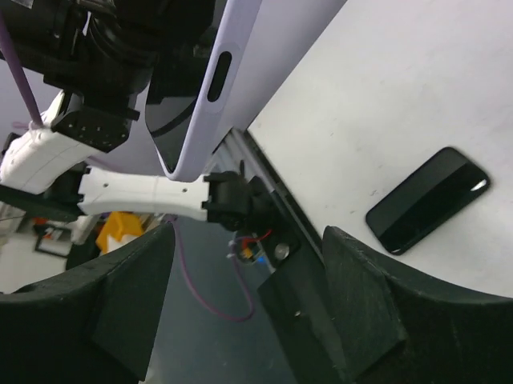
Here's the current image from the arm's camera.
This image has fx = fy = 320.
Question: Please say distance from gripper finger tip until the phone at pixel [447, 182]. (Unit: cm)
Answer: 34.1 cm

